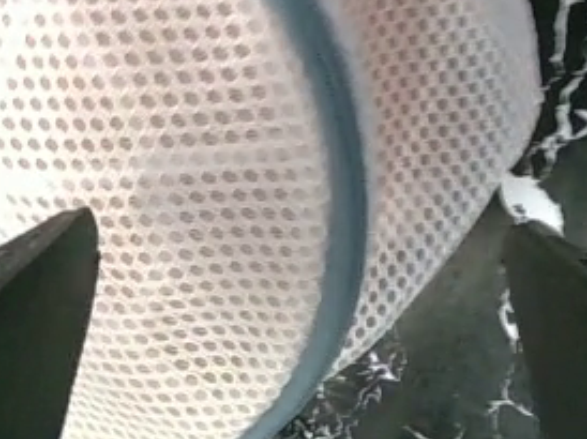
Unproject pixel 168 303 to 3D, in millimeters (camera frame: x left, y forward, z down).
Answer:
(26, 176, 17)

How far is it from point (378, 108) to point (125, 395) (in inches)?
3.37

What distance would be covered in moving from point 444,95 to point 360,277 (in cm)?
4.6

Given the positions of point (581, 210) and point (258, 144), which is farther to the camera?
point (581, 210)

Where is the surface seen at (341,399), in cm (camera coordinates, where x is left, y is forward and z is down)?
(-1.8, 31.6, 6.6)

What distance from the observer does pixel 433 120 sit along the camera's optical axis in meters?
0.18

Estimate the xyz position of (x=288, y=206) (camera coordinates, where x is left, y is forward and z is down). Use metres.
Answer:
(0.001, 0.161, -0.003)

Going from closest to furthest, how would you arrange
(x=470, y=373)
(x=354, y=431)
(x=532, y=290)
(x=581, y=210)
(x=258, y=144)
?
(x=532, y=290), (x=258, y=144), (x=581, y=210), (x=470, y=373), (x=354, y=431)

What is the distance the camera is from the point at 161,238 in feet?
0.56

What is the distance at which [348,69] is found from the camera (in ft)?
0.50

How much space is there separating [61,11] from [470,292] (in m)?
0.18

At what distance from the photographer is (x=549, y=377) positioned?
0.412 feet

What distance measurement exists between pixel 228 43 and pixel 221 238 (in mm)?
39

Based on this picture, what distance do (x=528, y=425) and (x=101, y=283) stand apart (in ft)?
0.57

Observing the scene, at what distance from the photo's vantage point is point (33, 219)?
0.18 metres

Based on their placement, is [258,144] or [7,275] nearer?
[7,275]

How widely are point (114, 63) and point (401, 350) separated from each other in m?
0.18

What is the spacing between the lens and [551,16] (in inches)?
10.08

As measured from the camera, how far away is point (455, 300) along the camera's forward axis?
290 mm

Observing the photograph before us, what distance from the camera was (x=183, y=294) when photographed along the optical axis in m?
0.17

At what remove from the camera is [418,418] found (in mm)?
306

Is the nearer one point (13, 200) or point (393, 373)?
point (13, 200)

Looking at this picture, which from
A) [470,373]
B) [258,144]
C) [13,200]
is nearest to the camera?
[258,144]
